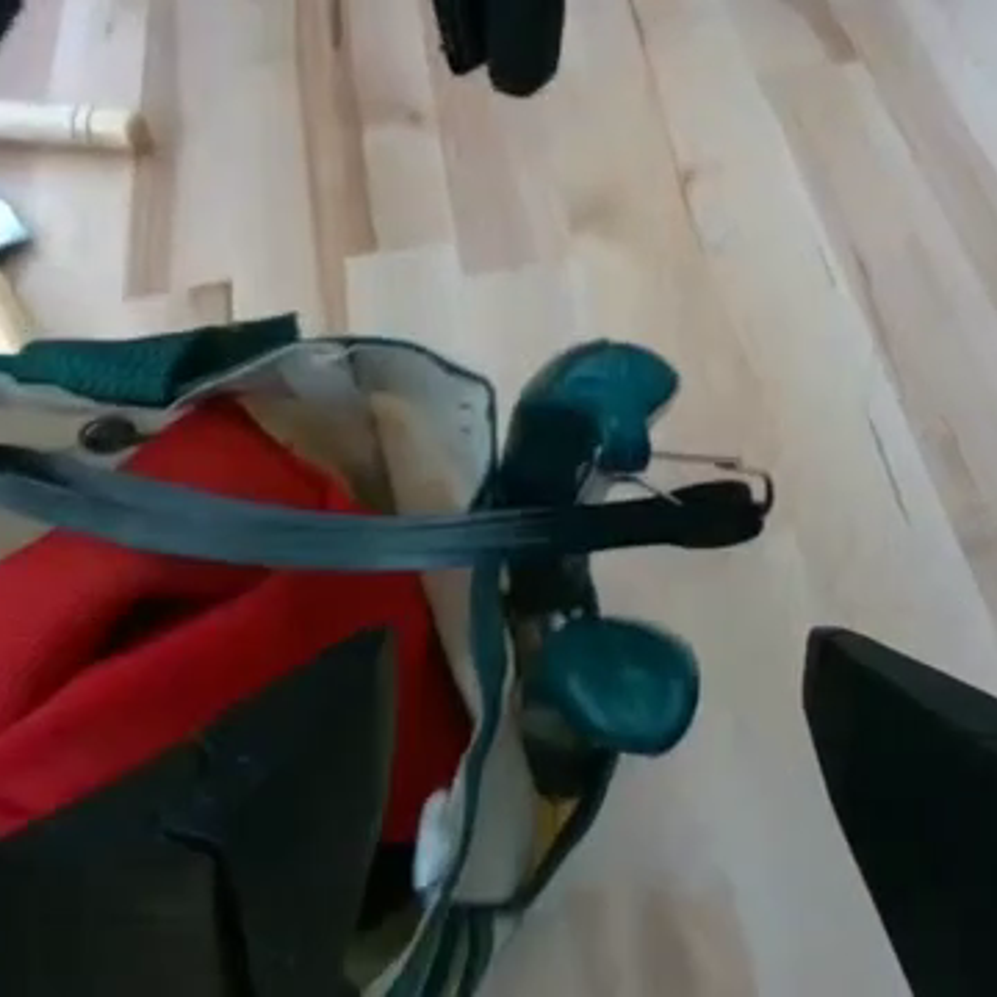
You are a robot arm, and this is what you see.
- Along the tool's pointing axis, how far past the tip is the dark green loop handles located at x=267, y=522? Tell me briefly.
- Looks like 0.4 inches.
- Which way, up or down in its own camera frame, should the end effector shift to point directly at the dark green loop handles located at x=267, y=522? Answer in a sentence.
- That's a move up.
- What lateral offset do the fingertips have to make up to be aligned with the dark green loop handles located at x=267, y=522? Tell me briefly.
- Best guess: 1.7 inches left.
